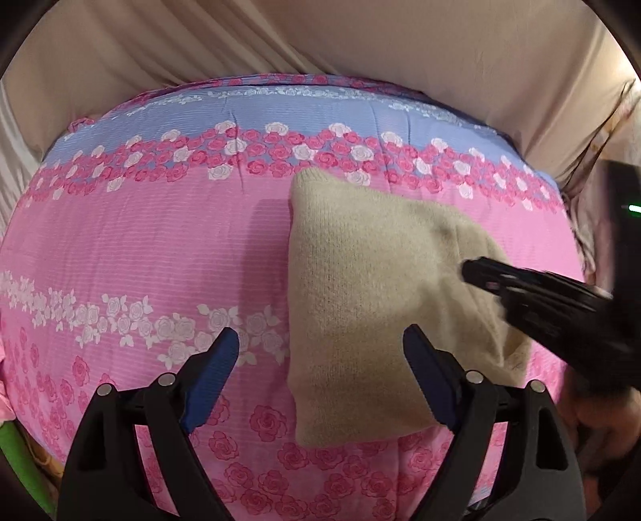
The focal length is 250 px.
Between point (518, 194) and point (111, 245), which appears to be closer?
point (111, 245)

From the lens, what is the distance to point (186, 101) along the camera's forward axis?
1.280 feet

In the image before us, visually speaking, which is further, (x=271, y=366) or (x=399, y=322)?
(x=271, y=366)

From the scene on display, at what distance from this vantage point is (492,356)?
0.170 metres

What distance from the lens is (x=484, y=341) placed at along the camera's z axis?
17.5 centimetres

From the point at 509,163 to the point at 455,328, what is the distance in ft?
1.614

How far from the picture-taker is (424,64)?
0.338 m

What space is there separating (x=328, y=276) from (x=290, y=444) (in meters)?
0.171

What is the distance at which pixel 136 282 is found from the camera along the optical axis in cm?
23.4

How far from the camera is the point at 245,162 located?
12.76 inches

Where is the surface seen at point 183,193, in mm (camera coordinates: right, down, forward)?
(-185, -93, 292)

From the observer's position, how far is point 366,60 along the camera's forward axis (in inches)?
14.74

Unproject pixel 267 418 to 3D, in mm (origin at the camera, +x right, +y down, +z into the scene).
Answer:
(-50, 152, 201)

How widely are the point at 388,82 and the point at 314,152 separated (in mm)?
320

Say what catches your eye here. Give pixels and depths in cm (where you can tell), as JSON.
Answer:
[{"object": "green strip", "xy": [15, 460]}, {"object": "cream knit garment", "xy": [360, 261], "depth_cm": 19.3}]

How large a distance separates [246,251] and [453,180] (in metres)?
0.347

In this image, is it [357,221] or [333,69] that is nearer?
[357,221]

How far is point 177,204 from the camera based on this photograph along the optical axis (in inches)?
11.19
